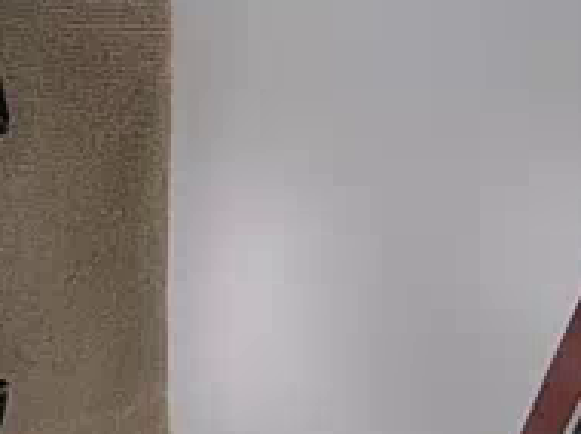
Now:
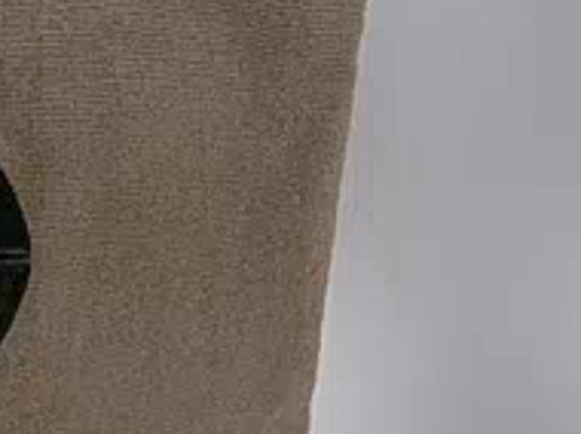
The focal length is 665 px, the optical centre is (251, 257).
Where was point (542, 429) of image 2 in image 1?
[445, 379]
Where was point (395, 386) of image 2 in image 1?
[302, 350]
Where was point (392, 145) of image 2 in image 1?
[297, 133]
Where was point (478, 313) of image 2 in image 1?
[383, 281]
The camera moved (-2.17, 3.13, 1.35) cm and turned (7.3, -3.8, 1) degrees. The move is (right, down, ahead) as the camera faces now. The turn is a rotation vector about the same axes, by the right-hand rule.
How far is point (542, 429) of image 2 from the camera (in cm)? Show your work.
Same point in image 1: (445, 379)
Lens distortion: small
With the camera's turn undone = (445, 379) rotated by (-7.3, 3.8, -1) degrees = (504, 469)
Disparity in y = 469 - 429 = 40 px
Pixels from centre = 469 - 257 = 212 px
Depth = (focal length · move down - pixels from centre · move ahead) / disparity = (665 · 3.13 - 212 · 1.35) / 40 = (2081.45 - 286.2) / 40 = 1795.25 / 40 = 44.9 cm
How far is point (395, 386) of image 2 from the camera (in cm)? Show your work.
Same point in image 1: (302, 350)
Lens distortion: small
With the camera's turn undone = (302, 350) rotated by (-7.3, 3.8, -1) degrees = (351, 438)
Disparity in y = 438 - 386 = 52 px
Pixels from centre = 438 - 257 = 181 px
Depth = (focal length · move down - pixels from centre · move ahead) / disparity = (665 · 3.13 - 181 · 1.35) / 52 = (2081.45 - 244.35) / 52 = 1837.1 / 52 = 35.3 cm
